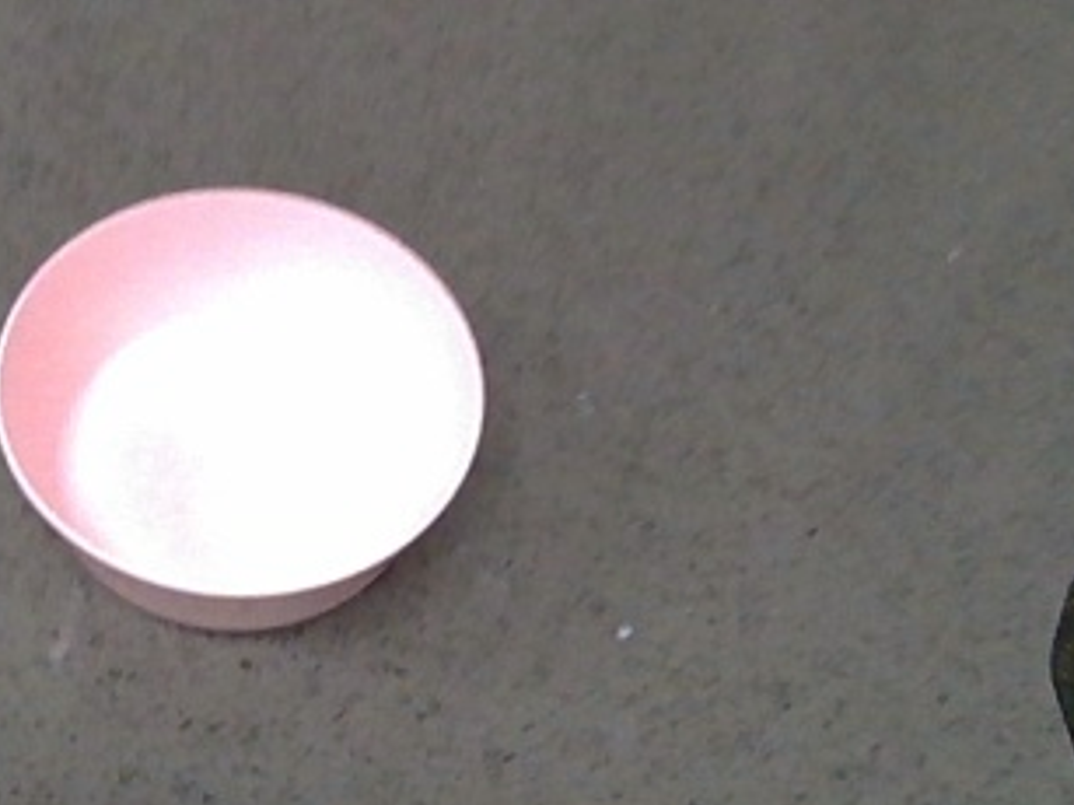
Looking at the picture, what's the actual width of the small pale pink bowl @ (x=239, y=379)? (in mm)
Around 114 mm, I'd say.
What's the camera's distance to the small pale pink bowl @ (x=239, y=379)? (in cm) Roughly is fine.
Maybe 39 cm.
